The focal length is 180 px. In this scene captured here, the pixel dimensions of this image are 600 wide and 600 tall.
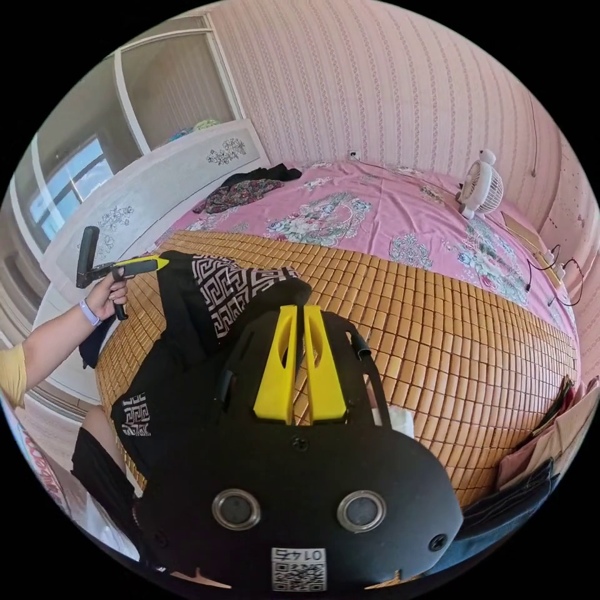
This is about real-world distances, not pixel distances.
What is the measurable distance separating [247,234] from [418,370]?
2.045ft

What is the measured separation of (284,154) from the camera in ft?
3.785

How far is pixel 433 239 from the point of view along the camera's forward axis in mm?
404

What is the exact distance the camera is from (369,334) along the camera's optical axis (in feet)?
0.972

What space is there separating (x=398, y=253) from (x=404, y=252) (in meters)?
0.017

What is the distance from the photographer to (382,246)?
418 millimetres

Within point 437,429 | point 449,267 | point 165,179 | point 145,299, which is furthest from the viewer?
point 165,179

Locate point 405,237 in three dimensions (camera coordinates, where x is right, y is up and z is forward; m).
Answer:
(0.295, 0.191, 0.422)

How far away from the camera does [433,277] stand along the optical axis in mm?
332

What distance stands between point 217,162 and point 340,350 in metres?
1.480

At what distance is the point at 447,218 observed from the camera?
453 mm

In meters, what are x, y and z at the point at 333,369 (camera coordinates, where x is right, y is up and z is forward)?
(0.014, -0.028, 0.074)

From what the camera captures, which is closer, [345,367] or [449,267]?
[345,367]

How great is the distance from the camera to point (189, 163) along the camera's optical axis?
781mm

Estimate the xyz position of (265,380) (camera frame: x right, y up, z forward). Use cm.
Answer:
(-1.5, -3.1, 6.9)

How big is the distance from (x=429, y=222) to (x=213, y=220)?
90.8cm

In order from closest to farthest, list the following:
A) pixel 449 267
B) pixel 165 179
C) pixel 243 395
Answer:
pixel 243 395, pixel 449 267, pixel 165 179

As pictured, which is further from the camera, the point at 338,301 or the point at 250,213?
the point at 250,213

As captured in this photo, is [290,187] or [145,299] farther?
[290,187]

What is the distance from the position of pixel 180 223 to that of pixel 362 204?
99.8 centimetres

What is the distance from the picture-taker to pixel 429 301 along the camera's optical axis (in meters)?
0.302

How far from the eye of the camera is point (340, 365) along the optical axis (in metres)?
0.075

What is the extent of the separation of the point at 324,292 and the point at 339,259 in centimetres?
10.7
